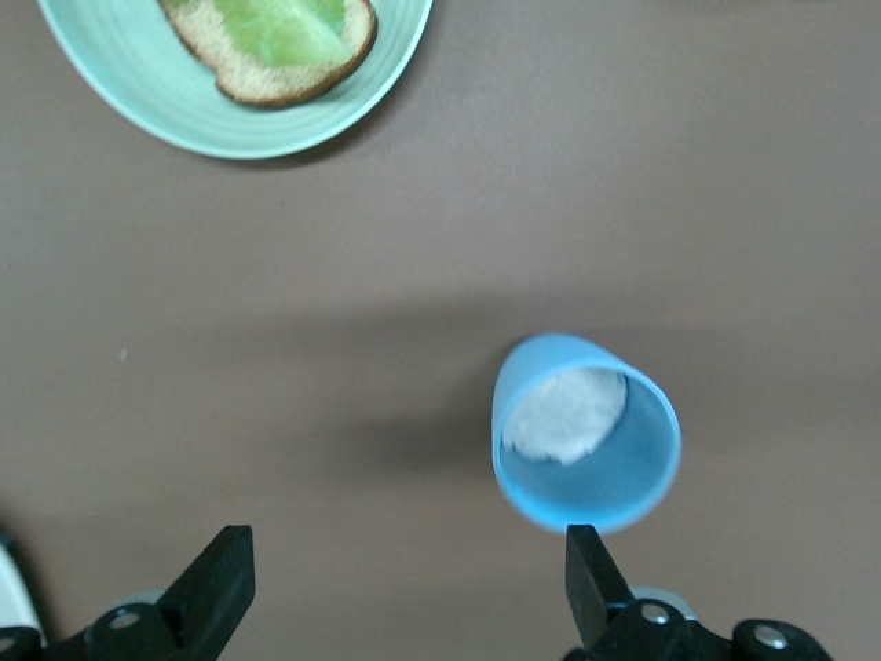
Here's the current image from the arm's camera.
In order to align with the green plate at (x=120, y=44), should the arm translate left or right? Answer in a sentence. In this image, the green plate sits on the gripper's left.
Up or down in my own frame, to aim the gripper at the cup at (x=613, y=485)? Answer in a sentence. In the gripper frame, pointing straight at the cup at (x=613, y=485) requires the gripper to move down.
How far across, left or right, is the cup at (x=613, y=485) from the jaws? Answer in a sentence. Taken left-right from the claw, the cup is located 9.5cm right.
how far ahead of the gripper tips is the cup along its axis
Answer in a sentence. The remaining forward travel before the fingers are even with the cup is 10.2cm.
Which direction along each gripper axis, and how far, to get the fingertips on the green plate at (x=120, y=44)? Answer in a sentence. The hand-frame displacement from the fingertips to the green plate at (x=120, y=44) is 16.1cm left, 20.5cm up and 13.3cm forward.
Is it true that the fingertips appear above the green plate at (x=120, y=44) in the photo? No.
